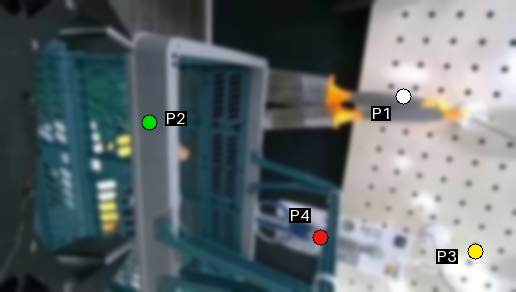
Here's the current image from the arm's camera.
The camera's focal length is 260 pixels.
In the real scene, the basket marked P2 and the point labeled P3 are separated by 466 millimetres, point to point.
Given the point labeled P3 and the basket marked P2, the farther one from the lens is the point labeled P3.
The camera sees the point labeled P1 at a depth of 330 millimetres.
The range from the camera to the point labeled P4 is 372 millimetres.
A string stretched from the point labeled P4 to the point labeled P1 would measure 217 millimetres.
